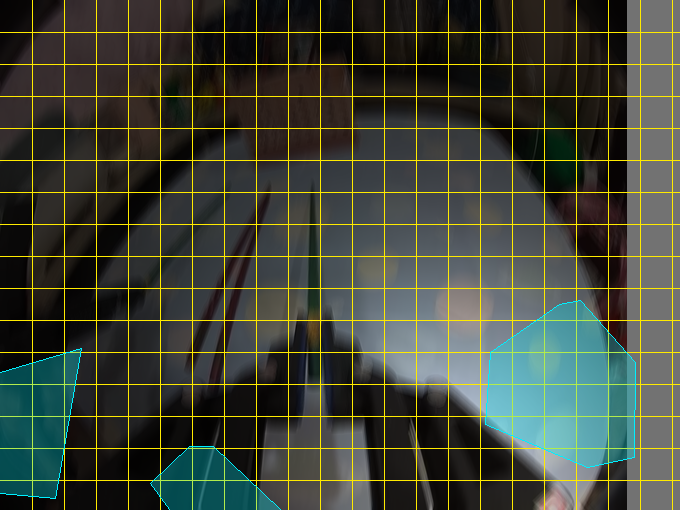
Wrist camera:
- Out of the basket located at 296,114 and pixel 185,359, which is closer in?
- Pixel 185,359.
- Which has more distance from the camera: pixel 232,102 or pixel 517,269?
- Pixel 232,102.
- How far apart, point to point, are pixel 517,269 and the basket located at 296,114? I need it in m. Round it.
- 0.34 meters.
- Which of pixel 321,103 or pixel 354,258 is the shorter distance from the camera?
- Pixel 354,258.
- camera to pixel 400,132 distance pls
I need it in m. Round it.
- 0.36 meters.
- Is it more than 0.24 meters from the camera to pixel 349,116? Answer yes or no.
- Yes.
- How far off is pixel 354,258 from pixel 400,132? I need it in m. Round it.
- 0.30 meters.
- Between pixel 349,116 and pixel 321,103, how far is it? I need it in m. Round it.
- 0.05 meters.
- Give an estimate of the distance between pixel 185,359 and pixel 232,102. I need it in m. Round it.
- 0.35 meters.
